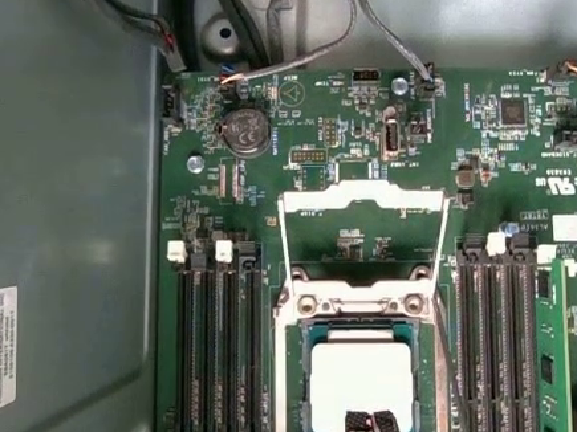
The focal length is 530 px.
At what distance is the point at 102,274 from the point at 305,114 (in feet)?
0.367

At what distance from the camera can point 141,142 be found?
234 millimetres

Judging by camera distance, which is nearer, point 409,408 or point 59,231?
point 59,231

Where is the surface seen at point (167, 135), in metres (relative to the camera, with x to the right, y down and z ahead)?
(-0.056, -0.037, 0.249)

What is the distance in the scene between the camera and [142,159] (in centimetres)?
23.5

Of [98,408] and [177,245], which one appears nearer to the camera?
[98,408]

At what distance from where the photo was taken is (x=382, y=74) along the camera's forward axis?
24.1 centimetres

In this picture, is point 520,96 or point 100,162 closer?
point 100,162

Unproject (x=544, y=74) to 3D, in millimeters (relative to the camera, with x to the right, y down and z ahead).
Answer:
(119, -66, 233)

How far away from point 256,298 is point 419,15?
6.31 inches

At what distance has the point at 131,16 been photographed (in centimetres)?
19.5

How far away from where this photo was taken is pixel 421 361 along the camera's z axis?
0.227 metres

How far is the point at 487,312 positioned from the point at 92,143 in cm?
17.3

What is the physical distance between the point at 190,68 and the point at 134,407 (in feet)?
0.521

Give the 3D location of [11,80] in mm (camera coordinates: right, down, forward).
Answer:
(-72, -36, 143)

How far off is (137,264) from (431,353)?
0.133 m

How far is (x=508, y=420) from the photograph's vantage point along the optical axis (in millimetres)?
219

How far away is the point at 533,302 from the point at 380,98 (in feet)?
0.374

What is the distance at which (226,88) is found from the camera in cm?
23.5

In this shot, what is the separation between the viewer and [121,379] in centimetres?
20.9

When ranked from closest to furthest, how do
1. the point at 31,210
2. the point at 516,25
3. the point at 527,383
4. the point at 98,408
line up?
the point at 31,210 → the point at 98,408 → the point at 527,383 → the point at 516,25

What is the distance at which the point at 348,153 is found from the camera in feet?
0.786

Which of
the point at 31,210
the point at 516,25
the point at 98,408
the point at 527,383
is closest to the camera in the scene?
the point at 31,210
